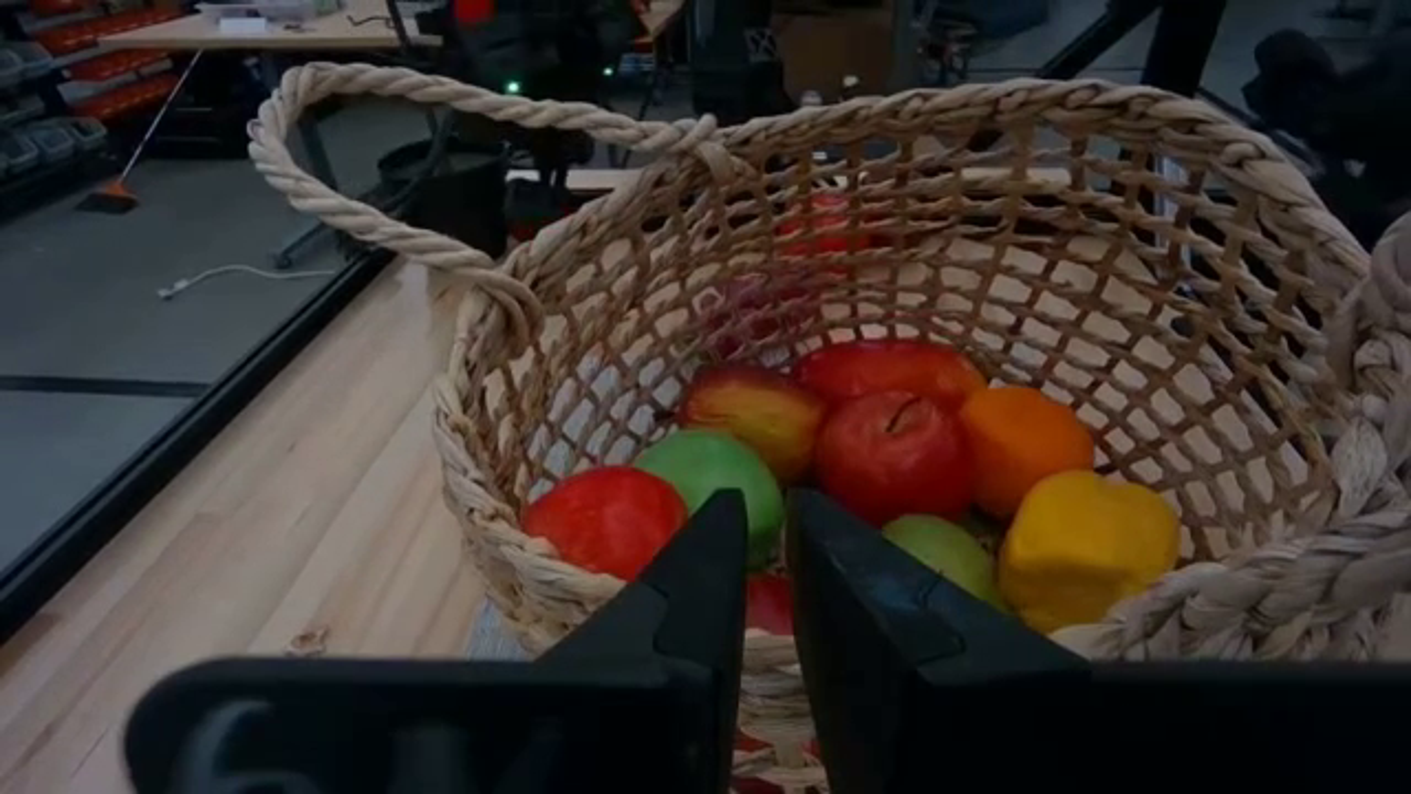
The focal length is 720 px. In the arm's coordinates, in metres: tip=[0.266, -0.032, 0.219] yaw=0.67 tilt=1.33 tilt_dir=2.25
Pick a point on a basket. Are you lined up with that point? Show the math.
Basket: pixel (1257, 433)
Spot straight below the gripper: below the image
Gap right in the image: about 0.190 m
Gap up in the image: about 0.134 m
Image right, in the arm's axes = (cos(yaw), sin(yaw)) = (cos(0.67), sin(0.67)) = (0.784, 0.621)
Image up, in the arm's axes = (-sin(yaw), cos(yaw)) = (-0.621, 0.784)
Move = gap right * image right + gap up * image up = 0.190 * (0.784, 0.621) + 0.134 * (-0.621, 0.784) = (0.066, 0.223) m
Target = tip + move = (0.266, -0.032) + (0.066, 0.223) = (0.332, 0.191) m
Distance to move = sqrt(0.066^2 + 0.223^2) = 0.233 m
Lined up (within 0.02 m)? 0.233 >= 0.02, so no
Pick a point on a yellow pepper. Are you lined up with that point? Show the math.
Yellow pepper: pixel (1094, 530)
Spot straight below the gripper: below the image
Gap right in the image: about 0.146 m
Gap up in the image: about 0.138 m
Image right, in the arm's axes = (cos(yaw), sin(yaw)) = (cos(0.67), sin(0.67)) = (0.784, 0.621)
Image up, in the arm's axes = (-sin(yaw), cos(yaw)) = (-0.621, 0.784)
Move = gap right * image right + gap up * image up = 0.146 * (0.784, 0.621) + 0.138 * (-0.621, 0.784) = (0.029, 0.199) m
Target = tip + move = (0.266, -0.032) + (0.029, 0.199) = (0.295, 0.167) m
Distance to move = sqrt(0.029^2 + 0.199^2) = 0.201 m
Lined up (within 0.02 m)? 0.201 >= 0.02, so no
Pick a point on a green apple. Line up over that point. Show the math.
Green apple: pixel (702, 462)
Spot straight below the gripper: below the image
Gap right in the image: about -0.018 m
Gap up in the image: about 0.178 m
Image right, in the arm's axes = (cos(yaw), sin(yaw)) = (cos(0.67), sin(0.67)) = (0.784, 0.621)
Image up, in the arm's axes = (-sin(yaw), cos(yaw)) = (-0.621, 0.784)
Move = gap right * image right + gap up * image up = -0.018 * (0.784, 0.621) + 0.178 * (-0.621, 0.784) = (-0.125, 0.128) m
Target = tip + move = (0.266, -0.032) + (-0.125, 0.128) = (0.141, 0.096) m
Distance to move = sqrt((-0.125)^2 + 0.128^2) = 0.179 m
Lined up before moving (within 0.02 m)? 0.179 >= 0.02, so no
